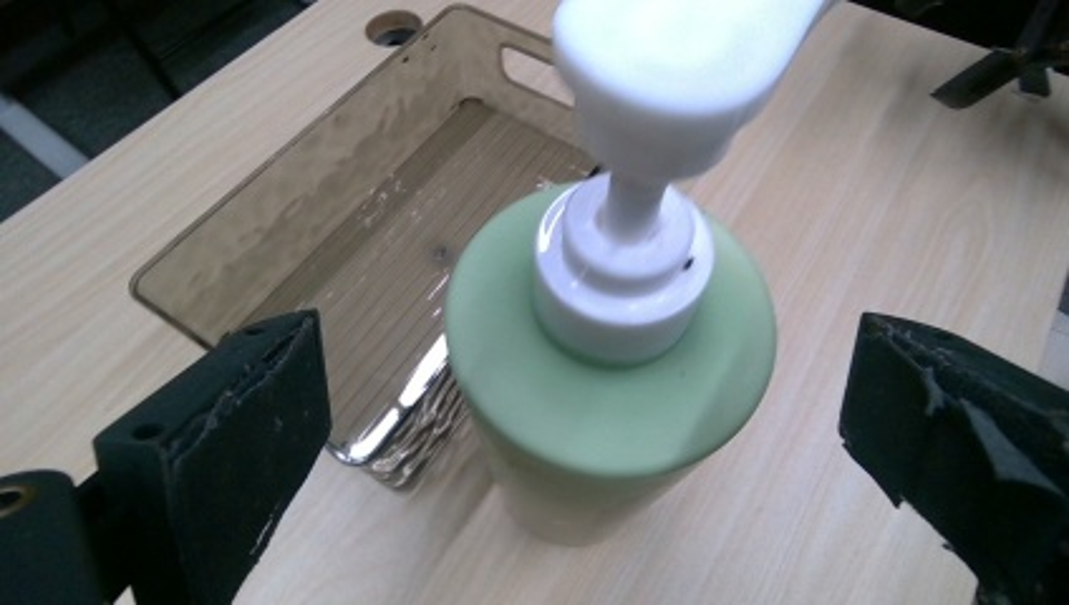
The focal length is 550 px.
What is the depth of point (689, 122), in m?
0.062
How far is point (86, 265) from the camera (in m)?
0.354
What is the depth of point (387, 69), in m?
0.330
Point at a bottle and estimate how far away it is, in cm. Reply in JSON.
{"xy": [611, 321], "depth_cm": 10.2}
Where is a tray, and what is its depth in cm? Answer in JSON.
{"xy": [336, 235], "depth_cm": 36.1}
